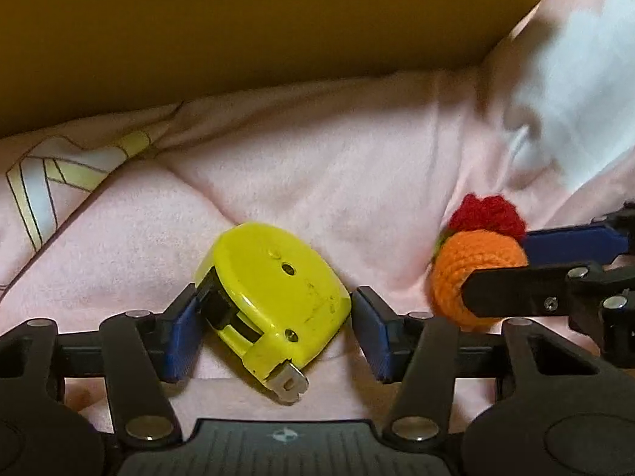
- the yellow plastic tape measure width across: 47 mm.
- the pink bedspread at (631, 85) observed depth: 191 mm.
- the cardboard box at (44, 14) camera range: 127 mm.
